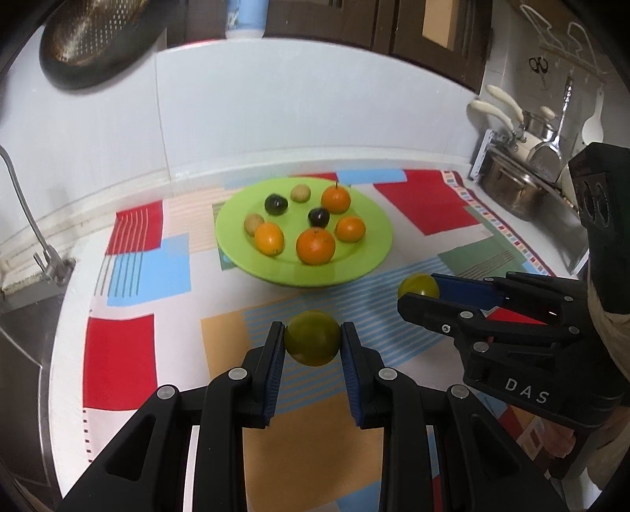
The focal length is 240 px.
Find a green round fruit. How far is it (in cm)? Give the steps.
Position in the image: (314, 334)
Edges: (287, 325), (337, 350)
Apparent span = √((337 − 287)² + (350 − 325)²) = 56 px
Real span ≈ 2.7 cm
Depth = focal length × real span / apparent span = 240 × 2.7 / 56 = 11.6 cm
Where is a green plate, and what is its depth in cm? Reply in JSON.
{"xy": [353, 260], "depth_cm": 25.7}
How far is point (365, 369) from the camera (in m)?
0.084
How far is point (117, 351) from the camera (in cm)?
16.1
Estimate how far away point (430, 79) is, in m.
0.325
